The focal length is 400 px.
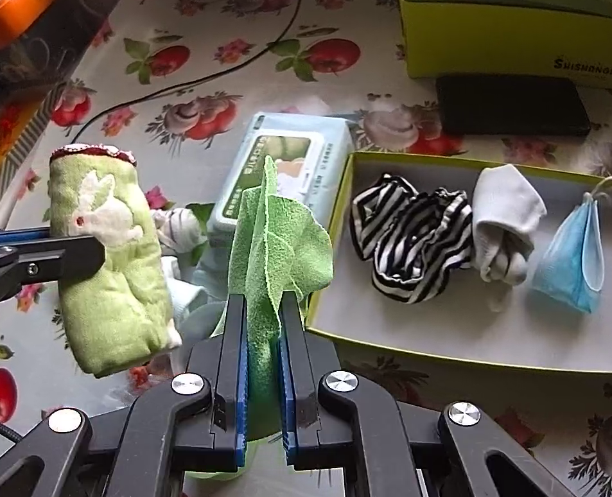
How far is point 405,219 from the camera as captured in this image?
0.948 ft

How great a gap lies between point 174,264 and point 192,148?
16.3 cm

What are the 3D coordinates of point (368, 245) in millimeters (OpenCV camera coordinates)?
(47, -2, 295)

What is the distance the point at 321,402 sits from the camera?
0.267 feet

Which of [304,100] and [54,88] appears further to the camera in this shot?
[54,88]

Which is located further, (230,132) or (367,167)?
(230,132)

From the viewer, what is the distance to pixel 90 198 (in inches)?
6.46

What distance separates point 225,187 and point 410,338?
0.180 metres

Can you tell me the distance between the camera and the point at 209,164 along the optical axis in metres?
0.397

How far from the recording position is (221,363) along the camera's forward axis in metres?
0.088

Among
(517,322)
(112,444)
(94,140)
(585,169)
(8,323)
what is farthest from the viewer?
(94,140)

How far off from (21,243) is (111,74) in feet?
1.576

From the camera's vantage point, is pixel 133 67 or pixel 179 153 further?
pixel 133 67

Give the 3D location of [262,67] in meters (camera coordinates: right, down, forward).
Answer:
(-0.050, -0.223, 0.450)

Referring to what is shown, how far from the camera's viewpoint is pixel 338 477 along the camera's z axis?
0.250 m

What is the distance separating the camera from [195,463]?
69 mm

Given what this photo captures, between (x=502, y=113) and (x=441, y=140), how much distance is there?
72 millimetres

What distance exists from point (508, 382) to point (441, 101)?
265mm

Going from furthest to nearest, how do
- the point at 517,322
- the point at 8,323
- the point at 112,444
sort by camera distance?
the point at 8,323 > the point at 517,322 > the point at 112,444

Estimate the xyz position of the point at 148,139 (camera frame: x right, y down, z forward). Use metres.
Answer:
(-0.190, -0.131, 0.439)

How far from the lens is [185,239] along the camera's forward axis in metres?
0.331

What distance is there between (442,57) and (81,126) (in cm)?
48.2

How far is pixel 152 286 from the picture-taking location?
0.185m
